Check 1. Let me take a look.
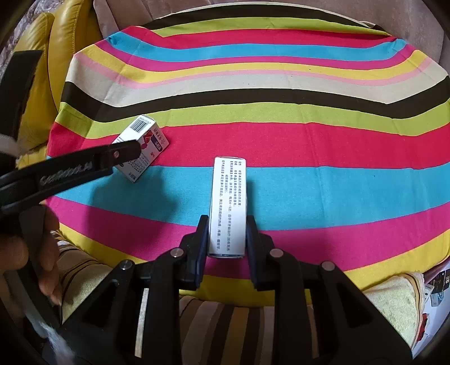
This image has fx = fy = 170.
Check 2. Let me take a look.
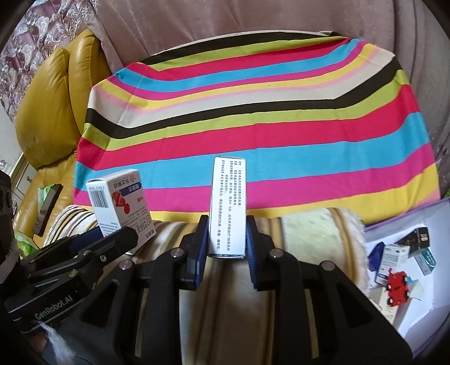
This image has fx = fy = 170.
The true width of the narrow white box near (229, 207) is 24 mm.
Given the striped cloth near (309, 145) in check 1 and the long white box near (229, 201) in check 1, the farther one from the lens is the striped cloth.
